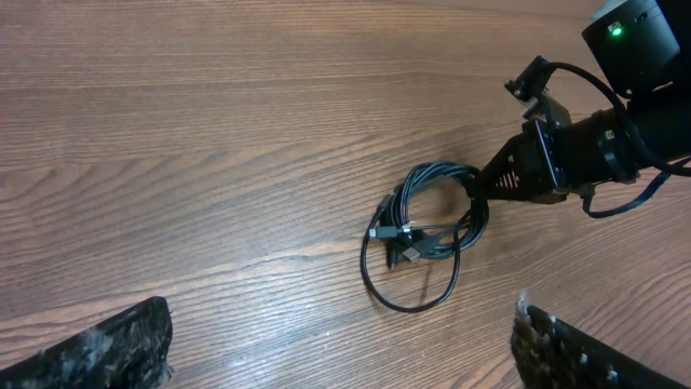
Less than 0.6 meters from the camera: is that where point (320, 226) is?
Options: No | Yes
Yes
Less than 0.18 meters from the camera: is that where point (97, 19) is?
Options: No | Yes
No
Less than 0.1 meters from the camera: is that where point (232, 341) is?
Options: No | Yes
No
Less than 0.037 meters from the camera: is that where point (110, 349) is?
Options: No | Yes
No
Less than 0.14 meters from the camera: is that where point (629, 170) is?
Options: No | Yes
No
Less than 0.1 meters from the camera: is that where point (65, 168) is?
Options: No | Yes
No
